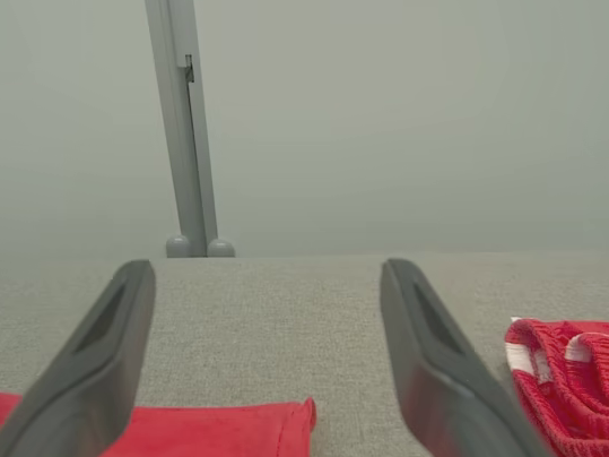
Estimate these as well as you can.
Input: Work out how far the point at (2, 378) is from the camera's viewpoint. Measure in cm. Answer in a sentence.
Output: The camera is separated from the point at (2, 378) by 33.8 centimetres.
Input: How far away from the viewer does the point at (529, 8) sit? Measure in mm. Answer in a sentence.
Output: The point at (529, 8) is at a depth of 669 millimetres.
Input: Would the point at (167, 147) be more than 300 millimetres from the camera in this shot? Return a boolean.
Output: True
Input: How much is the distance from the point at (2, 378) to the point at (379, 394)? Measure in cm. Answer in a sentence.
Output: The segment joining the point at (2, 378) and the point at (379, 394) has a length of 23.5 centimetres.
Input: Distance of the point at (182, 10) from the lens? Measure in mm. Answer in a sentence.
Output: The camera sees the point at (182, 10) at a depth of 680 millimetres.
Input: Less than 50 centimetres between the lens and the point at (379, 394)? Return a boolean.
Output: True
